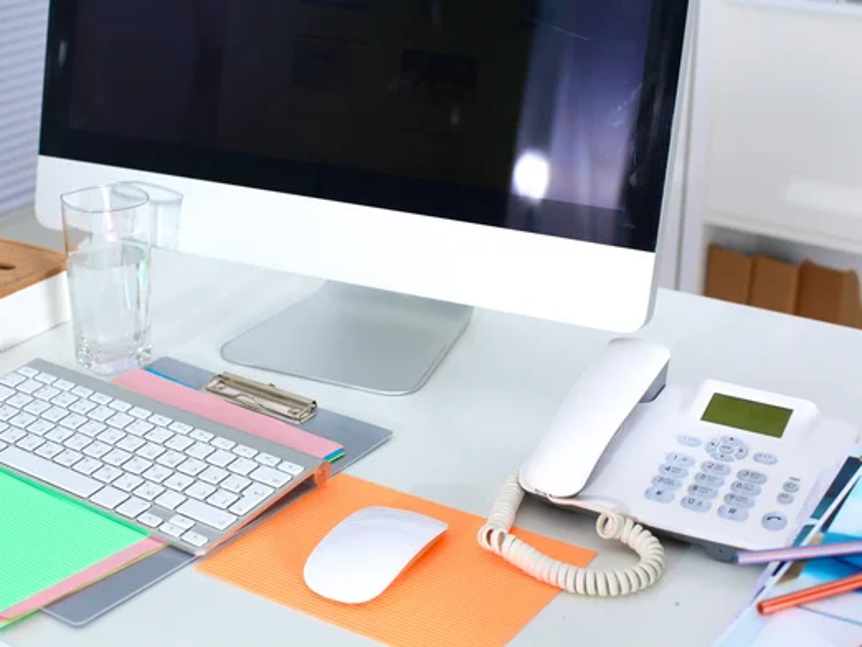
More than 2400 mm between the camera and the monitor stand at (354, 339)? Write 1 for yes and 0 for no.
0

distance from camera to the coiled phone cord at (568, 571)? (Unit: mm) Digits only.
1063

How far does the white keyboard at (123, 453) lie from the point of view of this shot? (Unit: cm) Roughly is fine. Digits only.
116

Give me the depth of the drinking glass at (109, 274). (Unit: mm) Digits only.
1294

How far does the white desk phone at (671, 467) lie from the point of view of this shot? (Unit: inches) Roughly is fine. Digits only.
44

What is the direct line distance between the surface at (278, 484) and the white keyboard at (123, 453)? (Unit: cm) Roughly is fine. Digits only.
10

